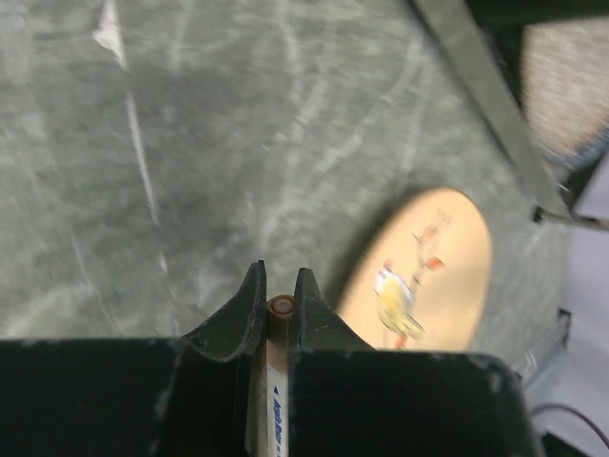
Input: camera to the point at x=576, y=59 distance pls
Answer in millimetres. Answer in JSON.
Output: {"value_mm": 339}
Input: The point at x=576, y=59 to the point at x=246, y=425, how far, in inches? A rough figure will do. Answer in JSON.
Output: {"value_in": 17}
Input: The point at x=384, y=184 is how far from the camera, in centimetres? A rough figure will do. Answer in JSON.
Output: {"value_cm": 28}
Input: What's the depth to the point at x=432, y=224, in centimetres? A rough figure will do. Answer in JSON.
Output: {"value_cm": 31}
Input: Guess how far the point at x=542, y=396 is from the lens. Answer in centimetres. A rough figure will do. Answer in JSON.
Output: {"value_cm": 66}
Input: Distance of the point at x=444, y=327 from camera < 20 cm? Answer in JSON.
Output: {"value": false}
